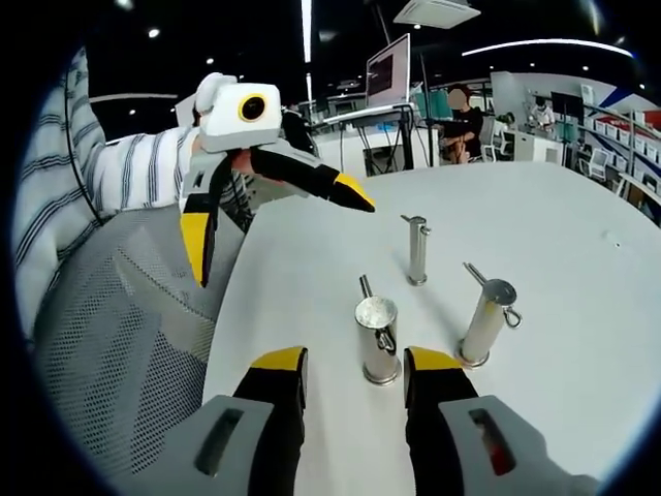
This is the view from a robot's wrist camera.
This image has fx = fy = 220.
[request] what depth is the point at (526, 268) at
Report lengths in cm. Reply in plain English.
[reply] The image puts the point at (526, 268) at a depth of 17.3 centimetres.
[request] Let me know the depth of the point at (376, 215). Report lengths in cm. Reply in plain English.
[reply] The camera is separated from the point at (376, 215) by 32.6 centimetres.
[request] Distance of the point at (368, 365) from the lens? Report lengths in cm. Reply in plain English.
[reply] The scene depth at the point at (368, 365) is 11.7 centimetres.
[request] I'm wondering how far the point at (334, 106) is from the point at (368, 365). Report lengths in cm. Reply in plain English.
[reply] The point at (368, 365) and the point at (334, 106) are 518.9 centimetres apart.
[request] From where this photo was taken, how far away is the point at (504, 224)? Report lengths in cm. Reply in plain English.
[reply] In camera coordinates, the point at (504, 224) has a depth of 24.7 centimetres.
[request] What's the z-distance of the point at (334, 106) from the camera? Report lengths in cm. Reply in plain English.
[reply] The point at (334, 106) appears at a camera distance of 408.9 centimetres.
[request] does the camera sit more than 10 centimetres from the point at (444, 400)
Return a boolean.
[reply] False
